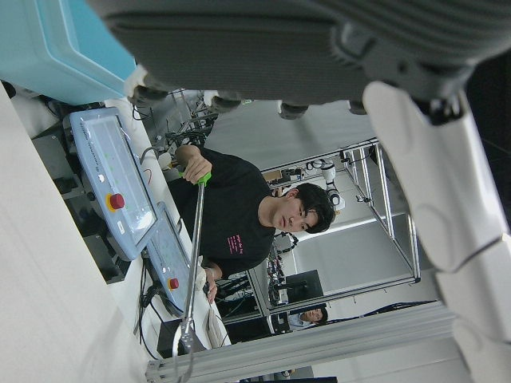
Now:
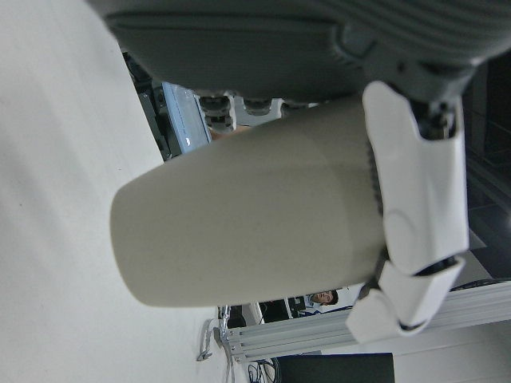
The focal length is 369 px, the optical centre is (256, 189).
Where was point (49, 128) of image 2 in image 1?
out of view
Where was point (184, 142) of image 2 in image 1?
[95, 179]
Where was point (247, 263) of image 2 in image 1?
out of view
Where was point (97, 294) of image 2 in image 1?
out of view
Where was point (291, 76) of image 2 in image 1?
on the gripper
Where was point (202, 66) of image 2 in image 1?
on the gripper
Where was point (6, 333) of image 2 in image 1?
out of view
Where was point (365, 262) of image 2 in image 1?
out of view
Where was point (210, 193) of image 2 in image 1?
out of view
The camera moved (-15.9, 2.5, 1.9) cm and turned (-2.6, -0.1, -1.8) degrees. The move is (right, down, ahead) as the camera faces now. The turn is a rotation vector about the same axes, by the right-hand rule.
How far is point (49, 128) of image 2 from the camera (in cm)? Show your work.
In image 1: out of view, so can't triangulate
Depth ≈ 31.0 cm
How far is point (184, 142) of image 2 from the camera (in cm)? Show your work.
In image 1: (95, 179)
Lens distortion: small
With the camera's turn undone = (95, 179) rotated by (2.6, 0.1, 1.8) degrees = (96, 157)
Shift in x = 96 − 184 = -88 px
Pixels from centre = 96 − 256 = -160 px
Depth = (focal length × move right − pixels from centre × move ahead) ÷ shift = (369 × (-15.9) − (-160) × 1.9) ÷ (-88) = (-5867.1 − (-304)) ÷ (-88) = -5563.1 ÷ (-88) = 63.2 cm
